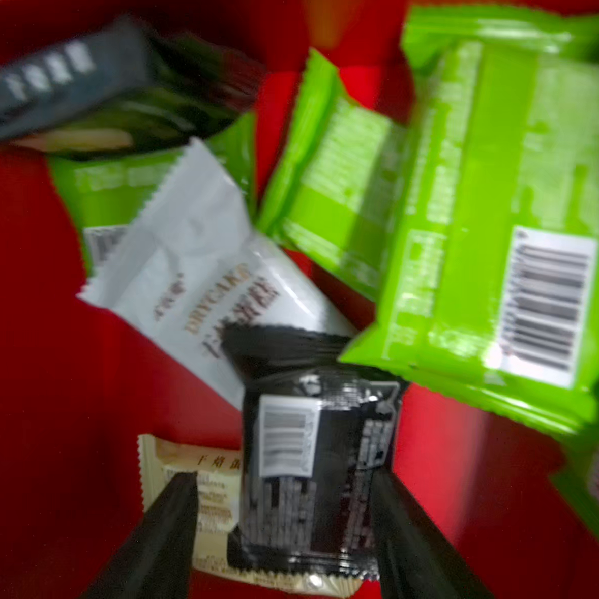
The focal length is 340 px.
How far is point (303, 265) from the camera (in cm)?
10.6
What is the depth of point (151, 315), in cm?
9.8
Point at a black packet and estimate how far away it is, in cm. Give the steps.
Location: (321, 409)
Endpoints: (299, 572), (317, 333)
Size in pixels = √((317 − 299)² + (572 − 333)²) = 240 px
Real size ≈ 6.6 cm
Depth = focal length × real size / size in pixels = 340 × 6.6 / 240 = 9.3 cm
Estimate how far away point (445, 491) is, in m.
0.113
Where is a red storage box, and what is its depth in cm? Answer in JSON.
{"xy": [60, 384], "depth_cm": 13.6}
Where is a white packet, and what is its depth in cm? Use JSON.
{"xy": [192, 271], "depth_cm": 9.3}
